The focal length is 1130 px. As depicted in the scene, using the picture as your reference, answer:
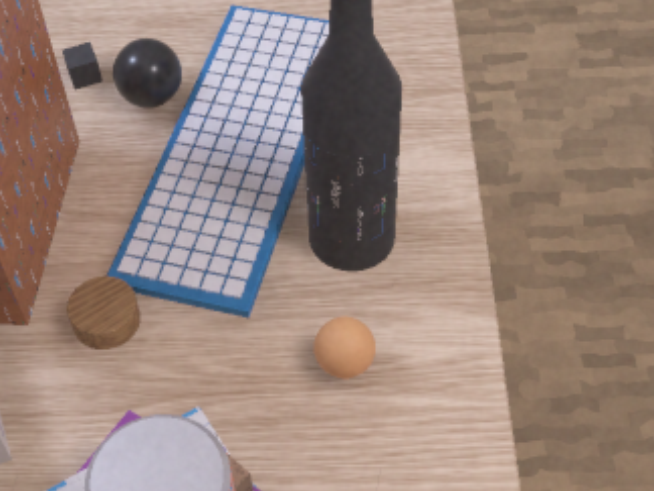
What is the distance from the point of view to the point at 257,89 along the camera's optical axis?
3.567ft

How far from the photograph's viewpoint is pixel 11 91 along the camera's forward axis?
2.878ft

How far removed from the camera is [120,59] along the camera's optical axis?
3.465ft

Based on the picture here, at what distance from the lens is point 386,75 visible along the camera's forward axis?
82.4cm

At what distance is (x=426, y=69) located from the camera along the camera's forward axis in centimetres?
112.0

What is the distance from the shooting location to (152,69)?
3.436ft

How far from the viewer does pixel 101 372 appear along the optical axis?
92.1cm

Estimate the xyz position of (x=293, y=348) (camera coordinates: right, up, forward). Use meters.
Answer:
(-0.028, -0.085, 0.931)

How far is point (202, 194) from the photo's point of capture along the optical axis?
3.310 ft

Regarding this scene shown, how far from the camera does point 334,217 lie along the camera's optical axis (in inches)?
36.21
